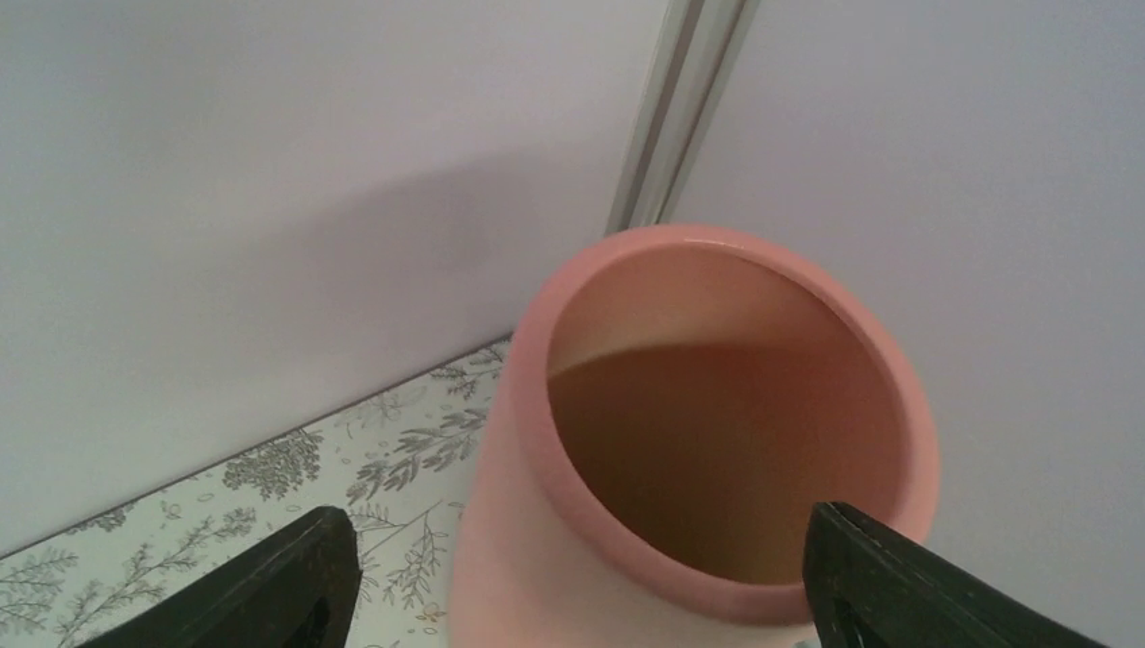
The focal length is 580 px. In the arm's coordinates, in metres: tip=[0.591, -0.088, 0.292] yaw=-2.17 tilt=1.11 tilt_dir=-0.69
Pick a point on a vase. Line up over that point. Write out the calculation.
Vase: pixel (709, 401)
Going straight down, the gripper lands at: (586, 535)
Gap right in the image: about 0.043 m
Gap up in the image: about 0.055 m
Image right, in the arm's axes = (cos(yaw), sin(yaw)) = (cos(-2.17), sin(-2.17)) = (-0.564, -0.826)
Image up, in the arm's axes = (-sin(yaw), cos(yaw)) = (0.826, -0.564)
Move = gap right * image right + gap up * image up = 0.043 * (-0.564, -0.826) + 0.055 * (0.826, -0.564) = (0.021, -0.067) m
Goal = tip + move = (0.591, -0.088) + (0.021, -0.067) = (0.612, -0.155) m
Distance to move = sqrt(0.021^2 + (-0.067)^2) = 0.070 m
Lined up before moving (within 0.02 m)? 0.070 >= 0.02, so no
